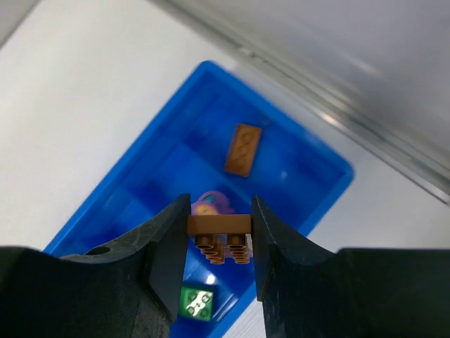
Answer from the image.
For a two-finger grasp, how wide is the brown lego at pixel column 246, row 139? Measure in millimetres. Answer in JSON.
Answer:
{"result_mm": 34}
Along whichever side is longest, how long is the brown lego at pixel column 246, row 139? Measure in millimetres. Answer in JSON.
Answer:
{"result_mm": 65}
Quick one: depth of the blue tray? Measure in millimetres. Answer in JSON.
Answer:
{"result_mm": 369}
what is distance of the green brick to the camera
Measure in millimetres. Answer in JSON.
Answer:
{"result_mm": 320}
